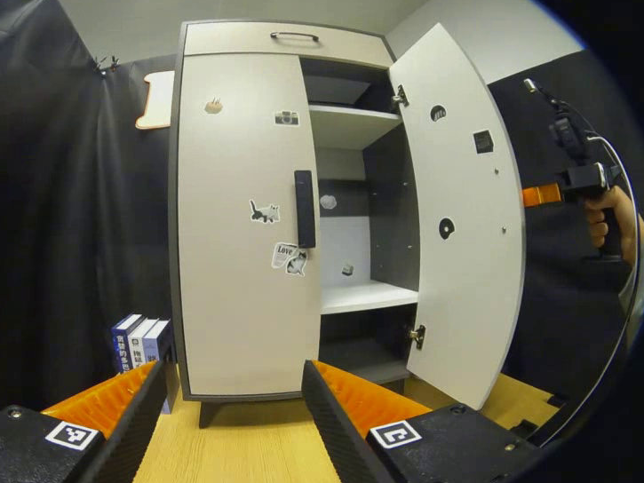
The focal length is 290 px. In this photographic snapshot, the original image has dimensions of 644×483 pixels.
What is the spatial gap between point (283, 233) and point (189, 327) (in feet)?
0.833

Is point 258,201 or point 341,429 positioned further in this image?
point 258,201

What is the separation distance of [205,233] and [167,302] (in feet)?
1.920

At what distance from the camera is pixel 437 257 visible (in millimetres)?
538

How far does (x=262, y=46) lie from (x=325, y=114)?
22.9 cm

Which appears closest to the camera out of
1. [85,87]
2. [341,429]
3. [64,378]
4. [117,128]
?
[341,429]

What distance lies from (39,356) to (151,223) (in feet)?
2.037

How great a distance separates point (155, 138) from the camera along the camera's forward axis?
82.2 centimetres

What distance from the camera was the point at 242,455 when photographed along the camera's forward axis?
406 mm

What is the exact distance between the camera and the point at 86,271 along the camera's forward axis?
0.671m

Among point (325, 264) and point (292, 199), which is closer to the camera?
point (292, 199)

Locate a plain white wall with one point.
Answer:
(492, 24)

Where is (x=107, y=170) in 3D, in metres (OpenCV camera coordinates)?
(-0.738, -0.299, 0.767)

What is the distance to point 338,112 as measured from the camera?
56.5cm

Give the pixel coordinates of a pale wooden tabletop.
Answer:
(234,468)

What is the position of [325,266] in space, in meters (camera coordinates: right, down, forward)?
(0.012, 0.084, 0.843)

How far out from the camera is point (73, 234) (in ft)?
2.006

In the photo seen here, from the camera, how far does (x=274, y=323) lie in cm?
48.5

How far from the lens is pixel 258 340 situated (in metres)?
0.478
